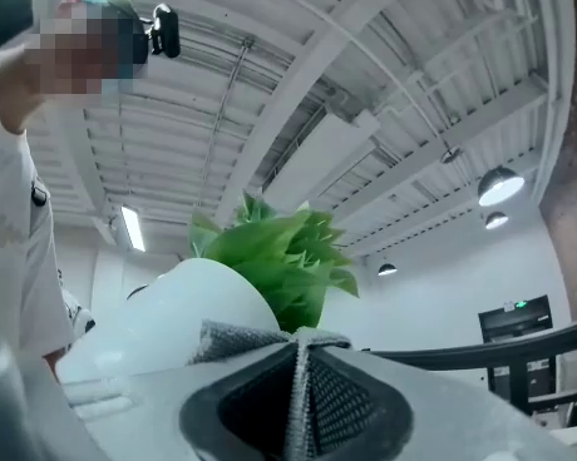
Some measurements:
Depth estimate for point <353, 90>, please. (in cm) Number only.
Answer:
154.6
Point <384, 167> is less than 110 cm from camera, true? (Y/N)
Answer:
N
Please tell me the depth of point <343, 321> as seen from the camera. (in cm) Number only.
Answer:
496.2
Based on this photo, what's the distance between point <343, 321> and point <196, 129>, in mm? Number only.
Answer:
5474
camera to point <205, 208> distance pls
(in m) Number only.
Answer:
3.079
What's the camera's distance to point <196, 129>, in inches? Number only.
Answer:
70.9
